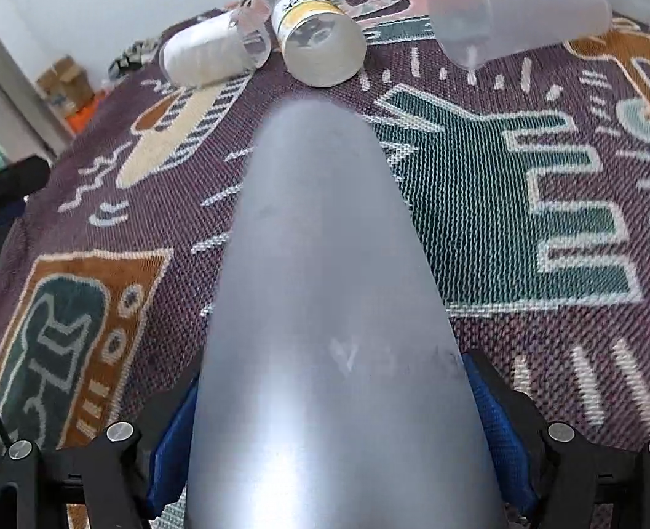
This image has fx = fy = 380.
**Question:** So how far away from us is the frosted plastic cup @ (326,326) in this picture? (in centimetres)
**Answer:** around 8.8cm

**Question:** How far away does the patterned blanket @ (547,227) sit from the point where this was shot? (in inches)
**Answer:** around 6.0in

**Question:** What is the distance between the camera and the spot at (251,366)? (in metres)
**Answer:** around 0.086m

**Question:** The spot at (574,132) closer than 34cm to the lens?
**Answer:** yes

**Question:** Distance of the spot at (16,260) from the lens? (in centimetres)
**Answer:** around 27.4cm

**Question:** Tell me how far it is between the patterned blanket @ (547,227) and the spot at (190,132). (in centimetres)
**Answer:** around 28.4cm

